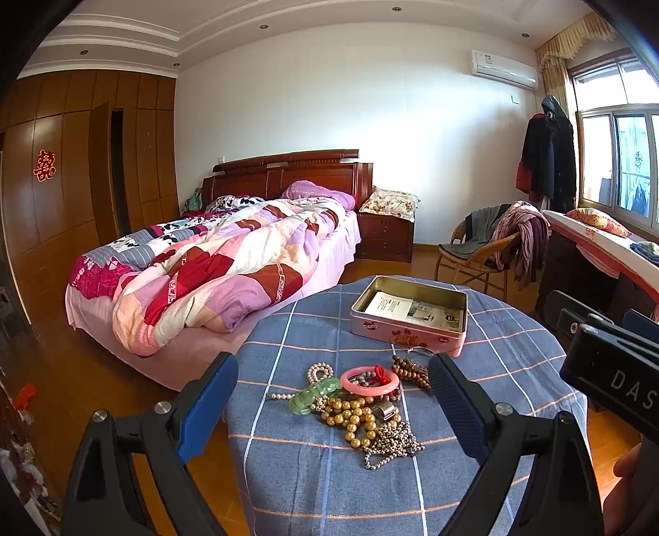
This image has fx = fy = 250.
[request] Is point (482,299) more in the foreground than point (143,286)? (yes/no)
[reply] yes
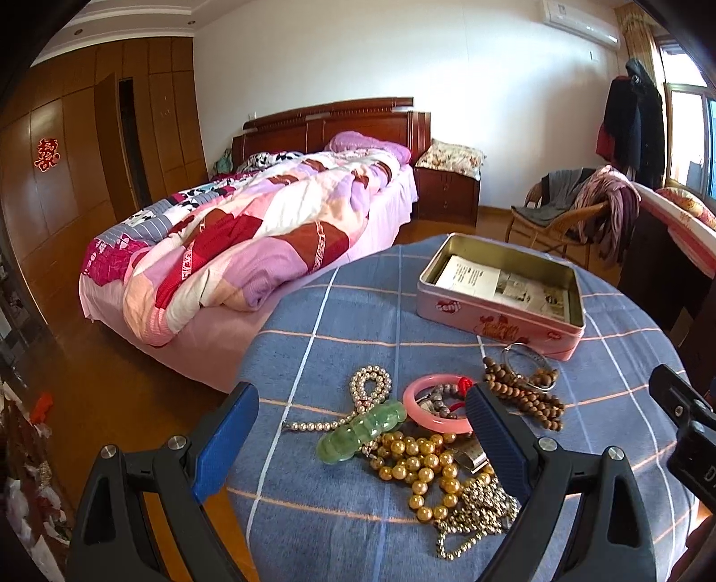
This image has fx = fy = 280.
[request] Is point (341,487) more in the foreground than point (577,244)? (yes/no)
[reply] yes
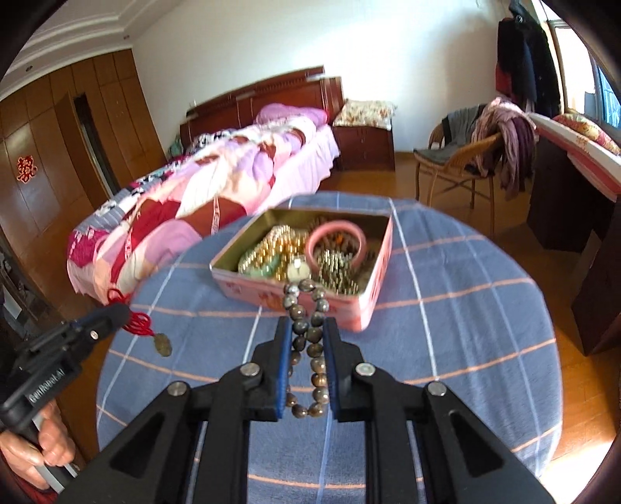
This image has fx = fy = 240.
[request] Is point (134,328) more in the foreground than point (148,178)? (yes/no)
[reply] yes
